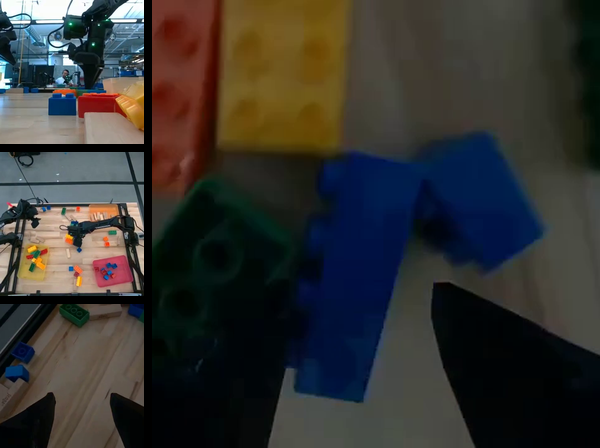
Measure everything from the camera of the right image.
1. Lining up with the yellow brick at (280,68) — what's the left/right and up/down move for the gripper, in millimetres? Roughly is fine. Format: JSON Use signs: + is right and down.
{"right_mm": -23, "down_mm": -57}
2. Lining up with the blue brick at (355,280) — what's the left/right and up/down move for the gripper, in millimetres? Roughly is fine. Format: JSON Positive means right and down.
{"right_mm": -3, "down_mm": -6}
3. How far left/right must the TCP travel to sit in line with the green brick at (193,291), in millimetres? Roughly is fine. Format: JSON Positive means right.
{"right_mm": -47}
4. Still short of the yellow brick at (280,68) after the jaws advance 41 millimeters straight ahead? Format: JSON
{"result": false}
